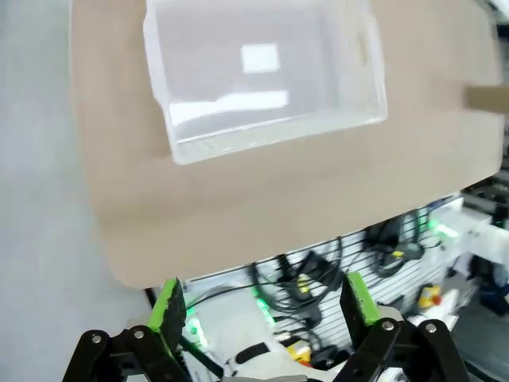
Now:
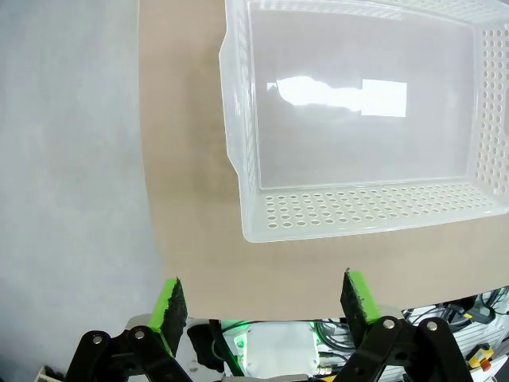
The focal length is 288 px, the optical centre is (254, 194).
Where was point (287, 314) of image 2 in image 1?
[228, 261]
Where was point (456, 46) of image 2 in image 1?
[312, 13]
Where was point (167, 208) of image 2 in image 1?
[105, 174]
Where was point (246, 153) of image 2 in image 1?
[169, 93]
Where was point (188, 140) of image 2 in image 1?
[118, 110]
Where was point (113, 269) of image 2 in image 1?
[51, 321]
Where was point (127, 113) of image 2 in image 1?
[35, 155]
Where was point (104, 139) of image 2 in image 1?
[17, 185]
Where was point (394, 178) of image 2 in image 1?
[283, 117]
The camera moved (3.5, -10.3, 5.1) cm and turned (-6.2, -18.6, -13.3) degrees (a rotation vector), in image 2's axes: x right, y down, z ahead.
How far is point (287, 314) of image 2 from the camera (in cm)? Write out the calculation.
Same point in image 1: (228, 261)
Lens distortion: too large to triangulate
Depth: about 35.9 cm
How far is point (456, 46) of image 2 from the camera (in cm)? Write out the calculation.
Same point in image 1: (312, 13)
Lens distortion: too large to triangulate
Depth: about 22.8 cm
